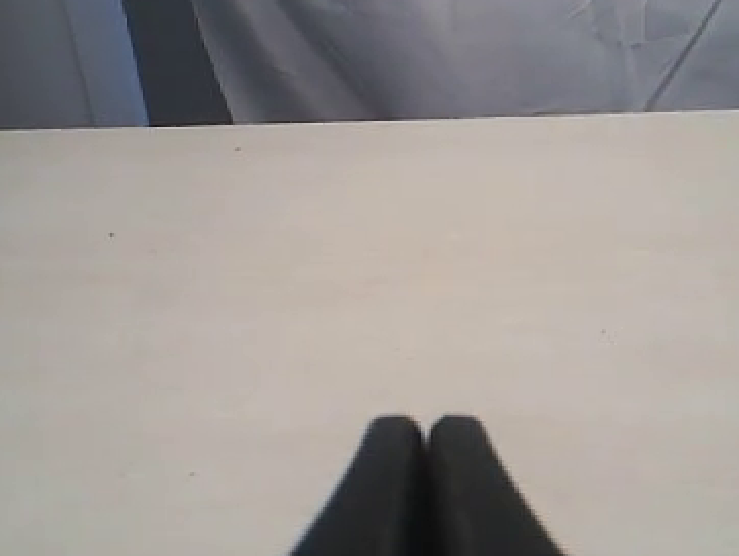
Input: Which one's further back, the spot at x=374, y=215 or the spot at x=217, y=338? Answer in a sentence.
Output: Of the spot at x=374, y=215 and the spot at x=217, y=338, the more distant from the viewpoint is the spot at x=374, y=215.
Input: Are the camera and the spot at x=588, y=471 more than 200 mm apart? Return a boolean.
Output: True
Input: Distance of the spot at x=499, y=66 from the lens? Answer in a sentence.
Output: The distance between the lens and the spot at x=499, y=66 is 819 mm.
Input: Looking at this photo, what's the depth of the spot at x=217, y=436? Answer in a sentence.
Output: In this image, the depth of the spot at x=217, y=436 is roughly 424 mm.
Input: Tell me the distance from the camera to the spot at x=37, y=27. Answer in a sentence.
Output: Seen from the camera, the spot at x=37, y=27 lies at a depth of 1007 mm.
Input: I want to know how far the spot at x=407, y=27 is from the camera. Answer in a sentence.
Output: The range from the camera to the spot at x=407, y=27 is 826 mm.
